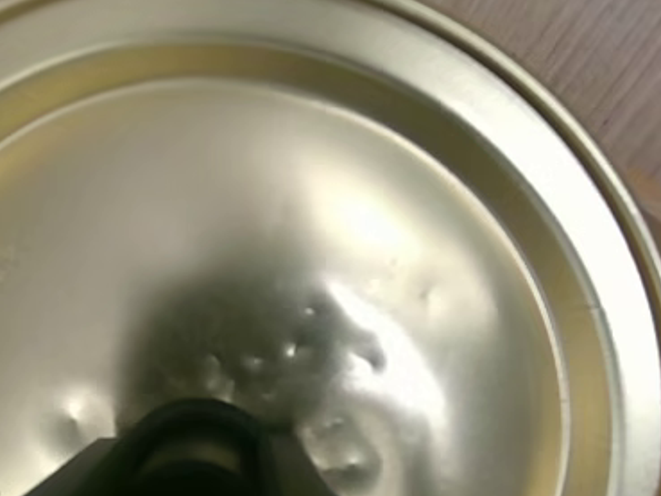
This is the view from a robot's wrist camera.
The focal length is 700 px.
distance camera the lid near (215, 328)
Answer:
13.1 cm
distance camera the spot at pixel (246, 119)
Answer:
12.8 cm
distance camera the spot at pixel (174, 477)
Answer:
10.3 cm
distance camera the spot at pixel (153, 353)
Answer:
13.0 cm
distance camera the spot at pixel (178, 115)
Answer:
12.7 cm
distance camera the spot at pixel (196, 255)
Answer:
13.0 cm
